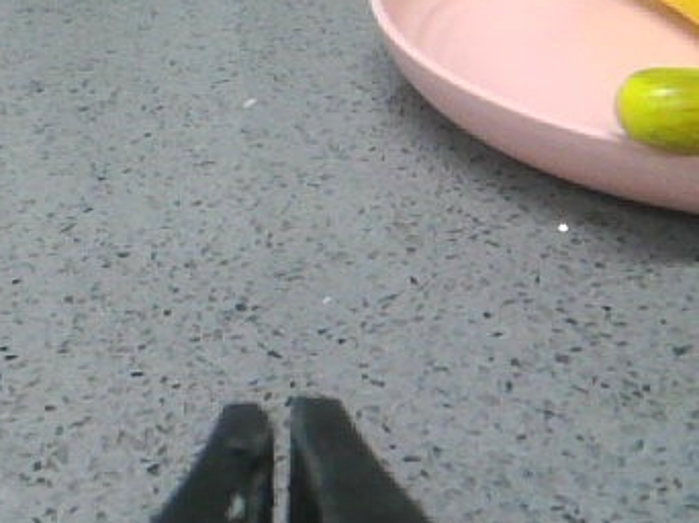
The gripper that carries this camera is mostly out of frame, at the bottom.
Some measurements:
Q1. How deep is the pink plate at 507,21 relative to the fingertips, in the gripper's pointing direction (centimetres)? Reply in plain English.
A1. Projected onto the approach axis, the distance from the fingertips to the pink plate at 507,21 comes to 22.8cm.

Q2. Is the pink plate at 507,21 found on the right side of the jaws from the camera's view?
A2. yes

